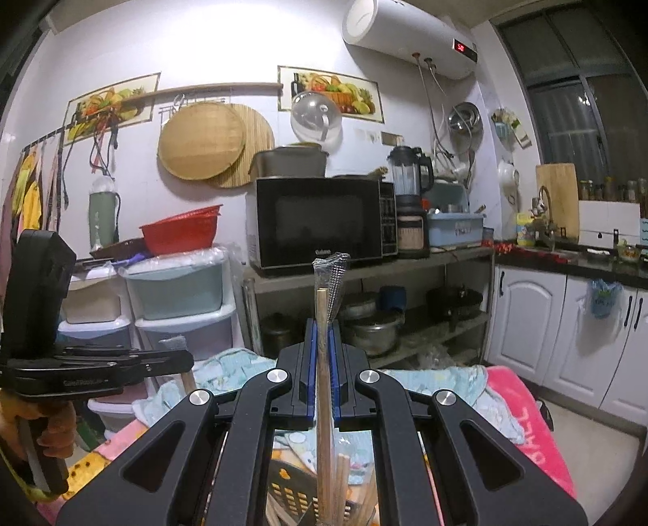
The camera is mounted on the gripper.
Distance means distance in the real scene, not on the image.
Estimate the distance that separates pixel (190, 104) and pixel (274, 109).
Approximately 38.6 cm.
Pixel (274, 109) or pixel (472, 361): which one is farther away from the camera?
Pixel (472, 361).
Pixel (122, 351) vs pixel (222, 399): is the first one nearer the camera?
Nope.
What is the depth value of pixel (388, 78)?
Approximately 114.9 cm.
